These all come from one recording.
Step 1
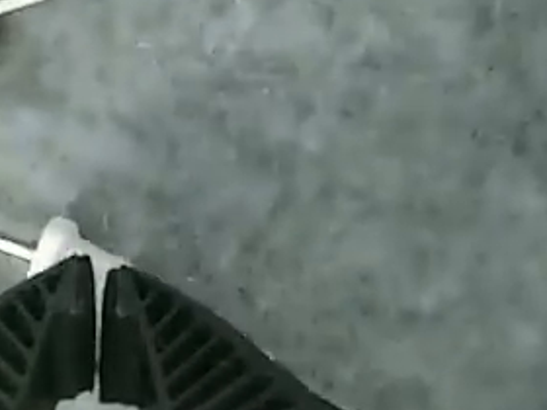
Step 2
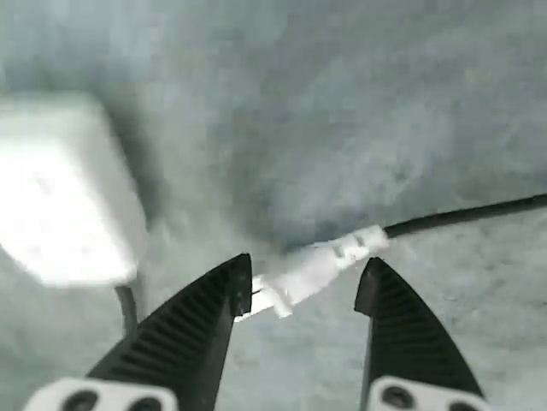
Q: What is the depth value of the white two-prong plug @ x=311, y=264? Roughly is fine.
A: About 13 cm
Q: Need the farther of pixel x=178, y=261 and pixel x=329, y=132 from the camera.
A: Pixel x=178, y=261
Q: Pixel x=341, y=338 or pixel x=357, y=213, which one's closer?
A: Pixel x=357, y=213
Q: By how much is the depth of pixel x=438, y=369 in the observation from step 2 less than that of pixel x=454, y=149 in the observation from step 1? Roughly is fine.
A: 6 cm
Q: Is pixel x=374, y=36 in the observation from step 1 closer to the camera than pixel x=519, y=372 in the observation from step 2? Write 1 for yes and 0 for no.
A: 1
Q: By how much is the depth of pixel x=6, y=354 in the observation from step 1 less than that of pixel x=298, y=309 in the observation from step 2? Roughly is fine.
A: 5 cm
